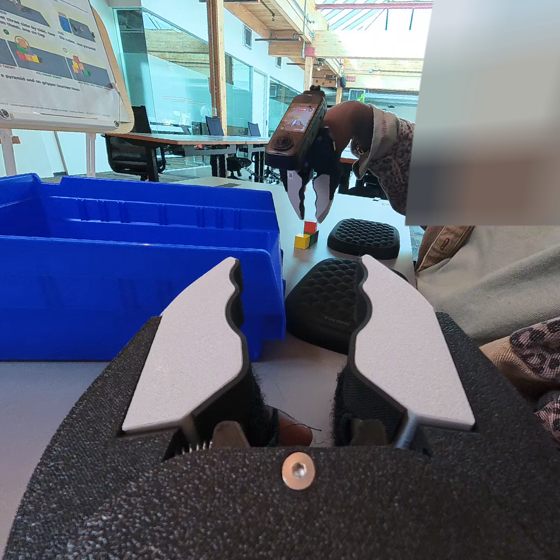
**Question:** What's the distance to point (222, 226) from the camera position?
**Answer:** 37 cm

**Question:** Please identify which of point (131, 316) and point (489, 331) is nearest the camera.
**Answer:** Point (131, 316)

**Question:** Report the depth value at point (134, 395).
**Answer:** 7 cm

